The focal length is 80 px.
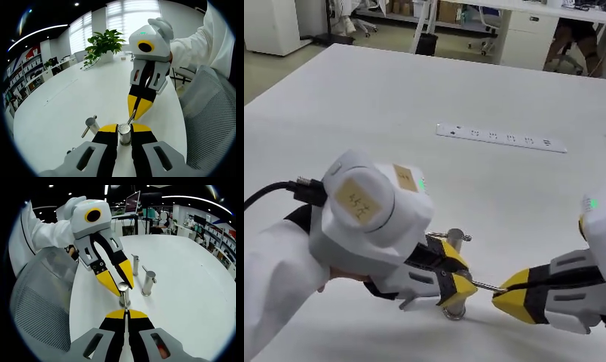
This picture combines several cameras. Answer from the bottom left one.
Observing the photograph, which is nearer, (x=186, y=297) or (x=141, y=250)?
(x=186, y=297)

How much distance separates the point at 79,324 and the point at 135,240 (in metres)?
0.516

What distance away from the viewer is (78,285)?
0.740 ft

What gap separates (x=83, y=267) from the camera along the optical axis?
0.295 meters

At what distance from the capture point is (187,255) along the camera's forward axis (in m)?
0.324

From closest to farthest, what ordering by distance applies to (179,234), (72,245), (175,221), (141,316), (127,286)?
1. (141,316)
2. (127,286)
3. (72,245)
4. (179,234)
5. (175,221)

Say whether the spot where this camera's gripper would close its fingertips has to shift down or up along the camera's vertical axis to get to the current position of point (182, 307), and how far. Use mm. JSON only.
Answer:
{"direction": "down", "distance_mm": 19}

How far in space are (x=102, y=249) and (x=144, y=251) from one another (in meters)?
0.217

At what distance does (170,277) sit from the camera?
220 mm

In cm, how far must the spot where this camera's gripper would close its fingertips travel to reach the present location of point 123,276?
6.1

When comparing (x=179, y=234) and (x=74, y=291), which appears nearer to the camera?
(x=74, y=291)

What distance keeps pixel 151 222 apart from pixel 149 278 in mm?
2323

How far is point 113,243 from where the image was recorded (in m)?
0.138

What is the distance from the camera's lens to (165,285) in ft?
0.653

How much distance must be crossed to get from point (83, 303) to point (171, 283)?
257mm

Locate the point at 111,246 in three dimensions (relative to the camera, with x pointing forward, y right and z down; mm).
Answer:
(133, -19, -51)

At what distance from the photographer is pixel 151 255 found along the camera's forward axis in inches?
12.69

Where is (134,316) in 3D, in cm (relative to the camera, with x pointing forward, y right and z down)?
(8.9, 1.5, 5.1)

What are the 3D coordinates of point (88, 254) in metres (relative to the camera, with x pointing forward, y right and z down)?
(0.124, -0.059, -0.036)

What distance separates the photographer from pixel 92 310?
0.539ft

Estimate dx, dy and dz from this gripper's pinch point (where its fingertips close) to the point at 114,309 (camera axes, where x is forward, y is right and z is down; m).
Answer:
(0.039, -0.022, 0.016)

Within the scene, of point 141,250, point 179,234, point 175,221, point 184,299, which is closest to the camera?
point 184,299

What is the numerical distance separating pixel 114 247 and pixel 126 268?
4.3 centimetres

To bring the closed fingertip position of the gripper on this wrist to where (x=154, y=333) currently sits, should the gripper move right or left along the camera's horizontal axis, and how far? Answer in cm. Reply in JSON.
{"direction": "right", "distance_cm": 2.3}

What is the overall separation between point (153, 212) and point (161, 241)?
4.654 feet

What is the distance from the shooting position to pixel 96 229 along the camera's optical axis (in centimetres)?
12.0

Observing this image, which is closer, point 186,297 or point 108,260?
point 186,297
